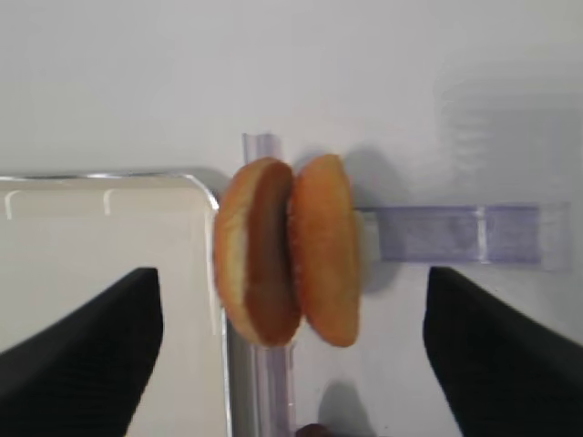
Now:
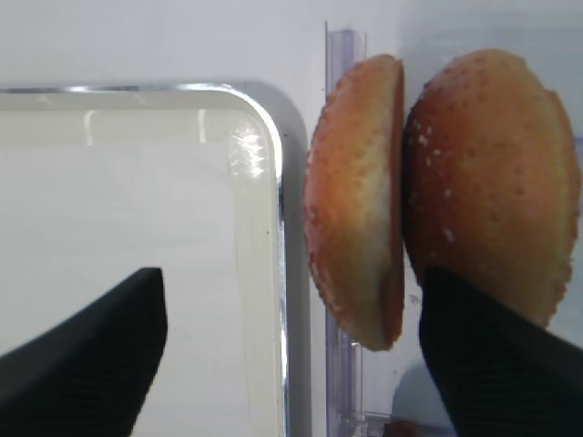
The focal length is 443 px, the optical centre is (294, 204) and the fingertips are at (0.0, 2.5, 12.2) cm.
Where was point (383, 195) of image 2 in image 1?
[241, 241]
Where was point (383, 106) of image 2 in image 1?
[247, 191]
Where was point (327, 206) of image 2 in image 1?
[219, 250]
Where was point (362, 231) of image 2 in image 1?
[230, 262]
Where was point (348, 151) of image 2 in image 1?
[225, 217]
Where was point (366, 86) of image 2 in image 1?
[242, 179]
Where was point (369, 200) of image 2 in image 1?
[234, 244]
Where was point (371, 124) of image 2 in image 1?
[238, 201]
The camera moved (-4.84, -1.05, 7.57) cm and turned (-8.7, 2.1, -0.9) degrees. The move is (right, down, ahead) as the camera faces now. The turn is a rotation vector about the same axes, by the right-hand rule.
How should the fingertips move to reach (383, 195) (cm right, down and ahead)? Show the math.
In image 1: (241, 241)
Lens distortion: small
Without the rotation = (241, 241) rotated by (8.7, -2.1, 0.9) degrees = (224, 173)
Parallax in x = 224 - 383 = -159 px
Pixels from centre = 224 - 294 = -70 px
Depth = (focal length * move right - pixels from centre * move ahead) / parallax = (443 * (-4.84) - (-70) * 7.57) / (-159) = (-2144.12 - (-529.9)) / (-159) = -1614.22 / (-159) = 10.2 cm
Right of the camera = (x - centre x) * depth / focal length = (383 - 294) * 10.2 / 443 = 2.0 cm
Down from the camera = (y - centre y) * depth / focal length = (195 - 204) * 10.2 / 443 = -0.2 cm
From the fingertips = (right, down, depth) - fingertips = (2.0, -0.2, 10.2) - (0.0, 2.5, 12.2) = (2.0, -2.7, -2.0) cm
Between the fingers? no
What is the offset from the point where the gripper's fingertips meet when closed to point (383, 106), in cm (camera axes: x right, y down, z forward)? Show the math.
In image 1: (247, 191)
Lens distortion: small
Without the rotation = (247, 191) rotated by (8.7, -2.1, 0.9) degrees = (230, 122)
Parallax in x = 230 - 383 = -153 px
Pixels from centre = 230 - 294 = -64 px
Depth = (focal length * move right - pixels from centre * move ahead) / parallax = (443 * (-4.84) - (-64) * 7.57) / (-153) = (-2144.12 - (-484.48)) / (-153) = -1659.64 / (-153) = 10.8 cm
Right of the camera = (x - centre x) * depth / focal length = (383 - 294) * 10.8 / 443 = 2.2 cm
Down from the camera = (y - centre y) * depth / focal length = (106 - 204) * 10.8 / 443 = -2.4 cm
From the fingertips = (right, down, depth) - fingertips = (2.2, -2.4, 10.8) - (0.0, 2.5, 12.2) = (2.2, -4.9, -1.4) cm
Between the fingers? no
